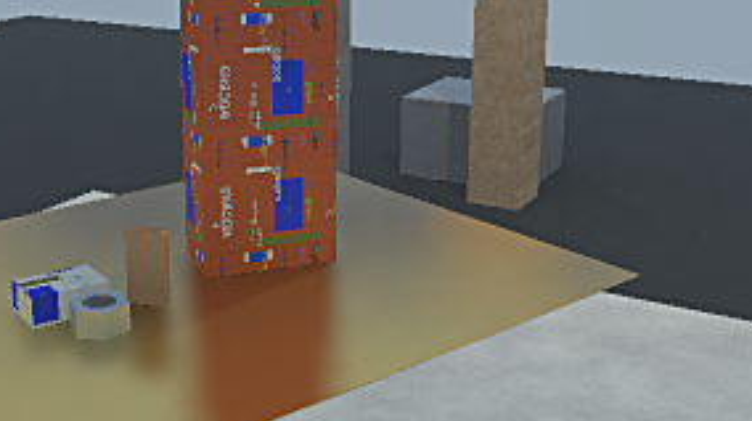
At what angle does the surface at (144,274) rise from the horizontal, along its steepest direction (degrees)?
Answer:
90
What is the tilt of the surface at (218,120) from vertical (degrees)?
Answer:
0
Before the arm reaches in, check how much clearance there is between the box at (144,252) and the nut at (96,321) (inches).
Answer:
1.0
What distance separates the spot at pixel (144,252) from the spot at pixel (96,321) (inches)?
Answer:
2.8
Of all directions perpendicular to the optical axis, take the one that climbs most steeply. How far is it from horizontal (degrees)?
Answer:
72
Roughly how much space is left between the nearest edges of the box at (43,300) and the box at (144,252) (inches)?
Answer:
0.7
